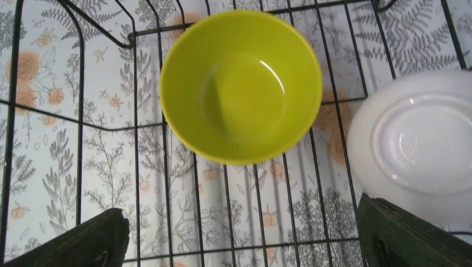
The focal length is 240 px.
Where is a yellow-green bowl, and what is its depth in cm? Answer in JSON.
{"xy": [241, 86], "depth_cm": 20.7}
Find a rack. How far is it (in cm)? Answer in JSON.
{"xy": [134, 127], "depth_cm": 23.5}
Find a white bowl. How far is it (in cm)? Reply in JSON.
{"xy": [410, 136], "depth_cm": 15.9}
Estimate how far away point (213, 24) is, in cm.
17.8
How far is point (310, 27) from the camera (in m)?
0.251
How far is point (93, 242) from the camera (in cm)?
7.3
